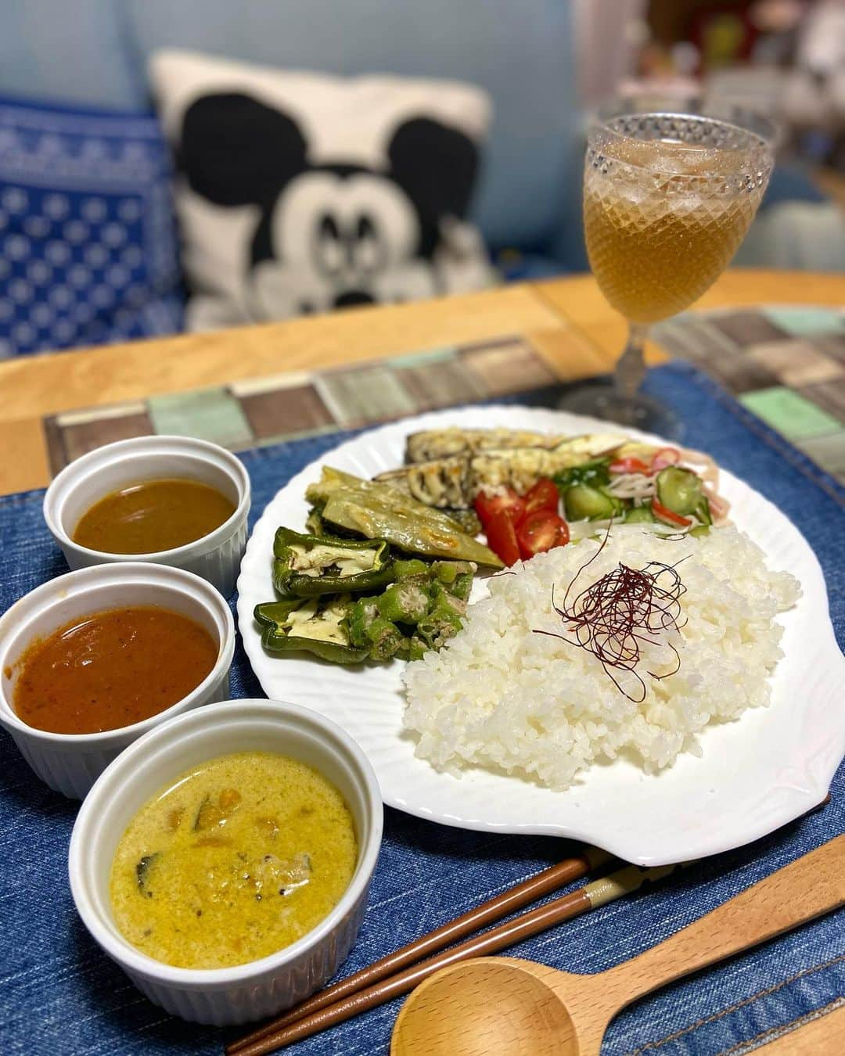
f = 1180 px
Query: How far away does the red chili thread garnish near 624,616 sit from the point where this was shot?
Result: Around 41.9 cm.
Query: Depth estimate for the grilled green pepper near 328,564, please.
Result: That's 43.6 cm.
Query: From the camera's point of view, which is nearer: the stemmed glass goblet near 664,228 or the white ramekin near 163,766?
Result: The white ramekin is nearer.
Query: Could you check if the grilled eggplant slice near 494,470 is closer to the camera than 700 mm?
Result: yes
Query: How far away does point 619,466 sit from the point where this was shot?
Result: Point 619,466 sits about 50.2 cm away.
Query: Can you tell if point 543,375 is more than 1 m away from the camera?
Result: no
